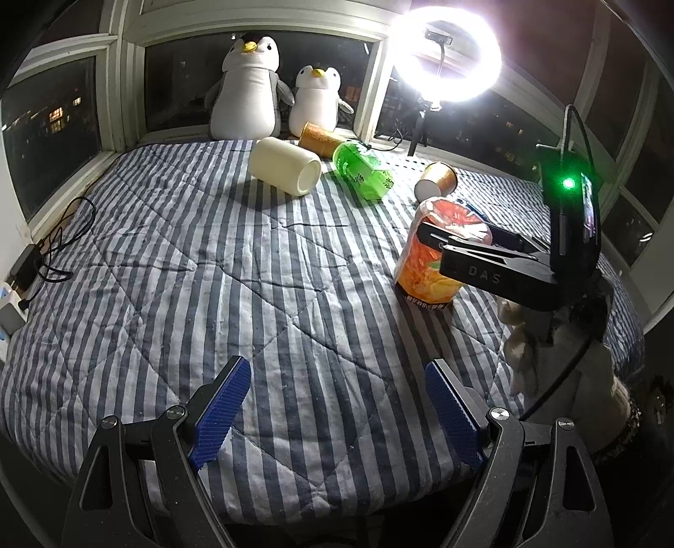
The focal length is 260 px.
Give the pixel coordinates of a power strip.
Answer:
[11,314]

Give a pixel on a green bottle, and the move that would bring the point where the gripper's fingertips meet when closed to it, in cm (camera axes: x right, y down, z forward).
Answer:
(364, 168), offset (4.2, -22.7, 25.7)

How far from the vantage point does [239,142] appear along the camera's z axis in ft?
1.627

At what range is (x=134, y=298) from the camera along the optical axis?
21.3 centimetres

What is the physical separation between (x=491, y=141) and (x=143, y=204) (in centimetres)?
107.5

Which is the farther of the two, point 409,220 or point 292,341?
point 409,220

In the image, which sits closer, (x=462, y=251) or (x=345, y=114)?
(x=462, y=251)

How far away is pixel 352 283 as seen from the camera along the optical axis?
0.283 m

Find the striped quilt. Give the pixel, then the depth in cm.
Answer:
(210,261), 26.6 cm

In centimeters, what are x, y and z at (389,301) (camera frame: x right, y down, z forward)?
(5.6, 1.5, 27.6)

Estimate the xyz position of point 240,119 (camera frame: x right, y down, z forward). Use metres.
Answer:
(-0.225, -0.386, 0.476)

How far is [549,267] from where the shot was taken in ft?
0.446

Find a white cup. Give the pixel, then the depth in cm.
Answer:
[284, 167], 34.6 cm

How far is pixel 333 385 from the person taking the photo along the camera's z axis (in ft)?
0.669

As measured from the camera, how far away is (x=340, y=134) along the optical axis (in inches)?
26.02

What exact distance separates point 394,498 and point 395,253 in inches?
10.90

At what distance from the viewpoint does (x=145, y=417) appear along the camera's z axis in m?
0.148

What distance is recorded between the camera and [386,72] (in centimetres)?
51.3

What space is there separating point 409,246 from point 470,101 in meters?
0.776

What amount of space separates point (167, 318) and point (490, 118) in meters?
1.057

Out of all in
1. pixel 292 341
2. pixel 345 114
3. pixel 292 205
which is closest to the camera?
pixel 292 341
